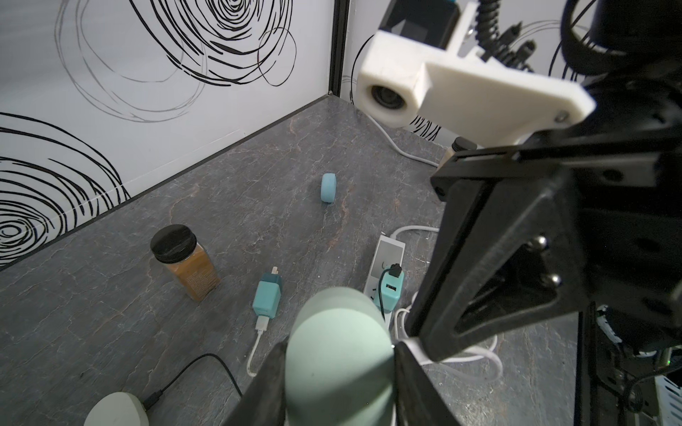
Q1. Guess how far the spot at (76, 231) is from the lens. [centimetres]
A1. Close to 38.2 centimetres.

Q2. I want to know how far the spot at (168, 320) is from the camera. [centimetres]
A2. 31.6 centimetres or so.

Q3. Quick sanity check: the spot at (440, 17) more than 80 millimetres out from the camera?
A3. Yes

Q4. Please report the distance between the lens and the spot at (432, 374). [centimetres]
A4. Its depth is about 30.9 centimetres.

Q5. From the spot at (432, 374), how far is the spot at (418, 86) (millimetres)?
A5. Looks like 332 millimetres.

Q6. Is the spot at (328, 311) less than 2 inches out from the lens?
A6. No

